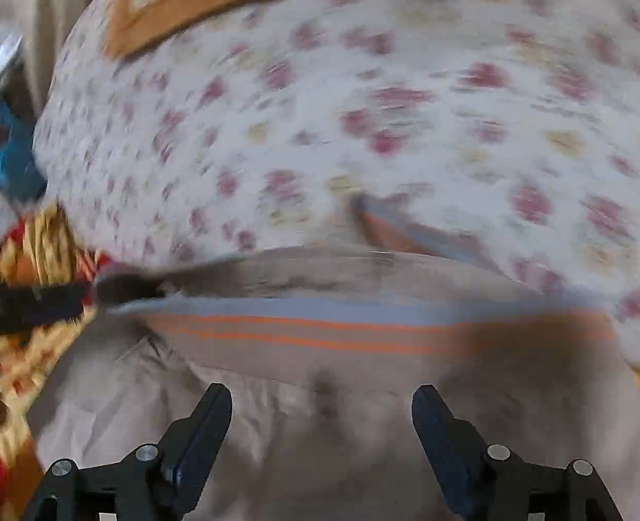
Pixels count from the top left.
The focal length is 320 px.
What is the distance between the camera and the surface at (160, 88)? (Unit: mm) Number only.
340
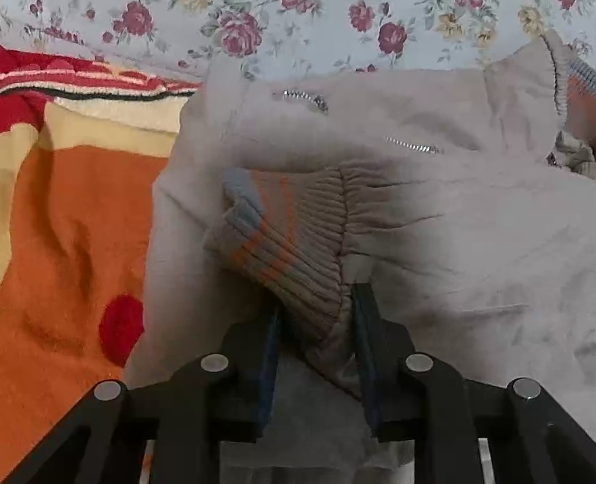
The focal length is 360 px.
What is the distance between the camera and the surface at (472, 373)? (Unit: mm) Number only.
113
